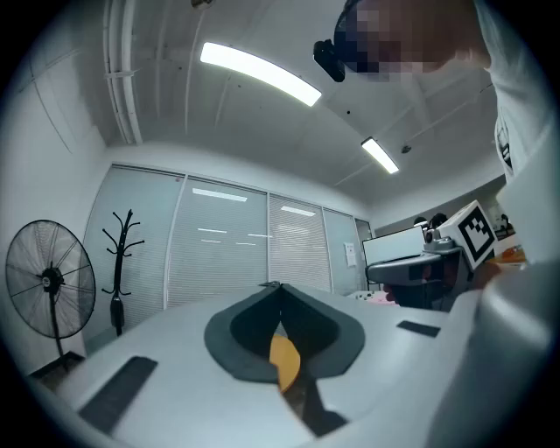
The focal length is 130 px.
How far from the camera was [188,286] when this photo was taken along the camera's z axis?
1.028 m

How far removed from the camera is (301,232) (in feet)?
6.115

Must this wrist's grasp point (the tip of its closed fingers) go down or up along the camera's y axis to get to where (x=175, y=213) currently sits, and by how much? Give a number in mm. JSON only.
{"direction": "up", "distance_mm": 150}

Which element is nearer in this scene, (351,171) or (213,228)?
(213,228)

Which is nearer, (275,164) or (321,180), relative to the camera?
(275,164)

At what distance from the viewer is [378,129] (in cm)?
186.3

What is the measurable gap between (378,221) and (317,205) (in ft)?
7.591

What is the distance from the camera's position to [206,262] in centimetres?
118.3

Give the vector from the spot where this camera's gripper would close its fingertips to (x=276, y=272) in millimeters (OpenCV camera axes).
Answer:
(-34, 524, 1374)

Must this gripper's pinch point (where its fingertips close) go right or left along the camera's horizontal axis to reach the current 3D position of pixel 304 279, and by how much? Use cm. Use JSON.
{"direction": "right", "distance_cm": 34.6}

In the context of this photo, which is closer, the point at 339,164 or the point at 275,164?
the point at 275,164

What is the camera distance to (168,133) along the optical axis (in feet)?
4.081

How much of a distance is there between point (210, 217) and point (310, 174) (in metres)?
1.958

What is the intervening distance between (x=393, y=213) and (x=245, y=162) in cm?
373.1

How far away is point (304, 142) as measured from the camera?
7.353 feet

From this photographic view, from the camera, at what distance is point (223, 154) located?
160.3 cm

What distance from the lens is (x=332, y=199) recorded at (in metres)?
2.548

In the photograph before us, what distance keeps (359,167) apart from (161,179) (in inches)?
150.28

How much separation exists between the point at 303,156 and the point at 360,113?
136.3cm

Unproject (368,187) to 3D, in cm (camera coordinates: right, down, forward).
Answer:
(273.2, -108.1, 344.5)

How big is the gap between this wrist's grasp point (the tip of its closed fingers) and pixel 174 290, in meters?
1.402

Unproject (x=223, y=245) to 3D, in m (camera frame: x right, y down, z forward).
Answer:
(-0.576, 0.233, 1.315)

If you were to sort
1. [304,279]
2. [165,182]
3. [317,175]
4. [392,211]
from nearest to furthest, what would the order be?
[165,182]
[304,279]
[317,175]
[392,211]

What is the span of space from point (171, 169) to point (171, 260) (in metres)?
0.997

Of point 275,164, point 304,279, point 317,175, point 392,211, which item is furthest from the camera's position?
point 392,211

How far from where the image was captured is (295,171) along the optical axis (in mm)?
2233

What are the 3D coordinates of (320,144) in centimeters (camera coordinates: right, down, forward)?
(83.0, -154.2, 228.7)
